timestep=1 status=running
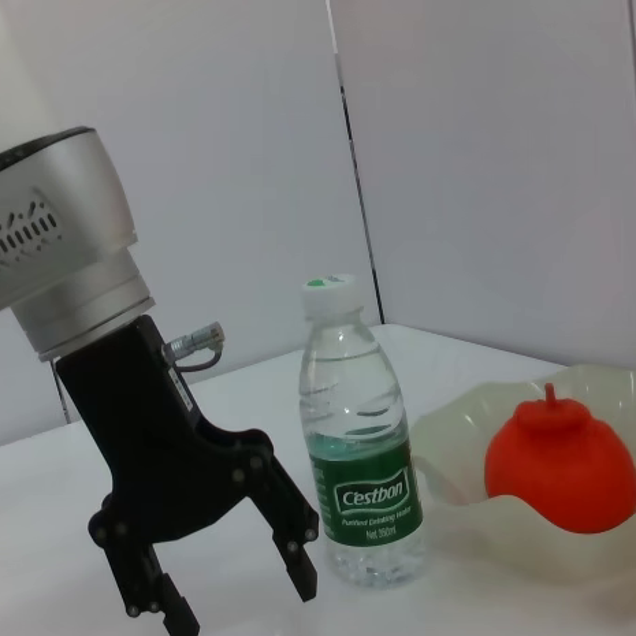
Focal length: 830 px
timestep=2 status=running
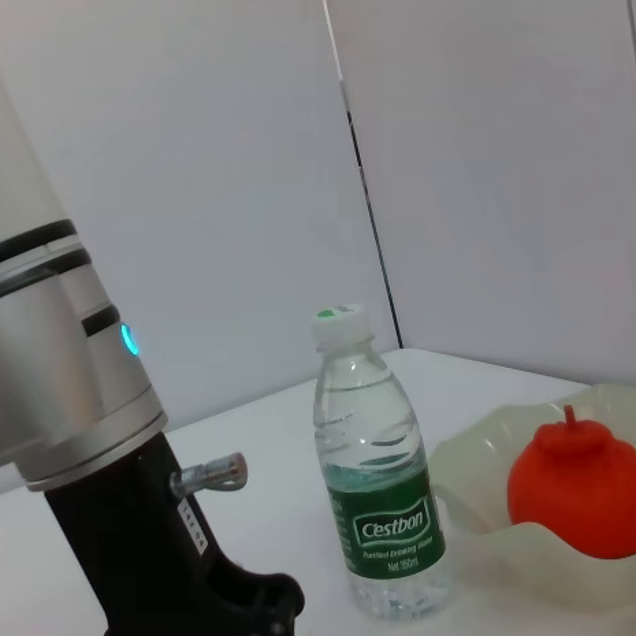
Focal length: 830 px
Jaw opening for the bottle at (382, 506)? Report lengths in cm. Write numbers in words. six centimetres
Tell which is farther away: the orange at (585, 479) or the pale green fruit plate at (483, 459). the pale green fruit plate
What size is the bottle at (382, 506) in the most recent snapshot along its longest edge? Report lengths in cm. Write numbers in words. eighteen centimetres
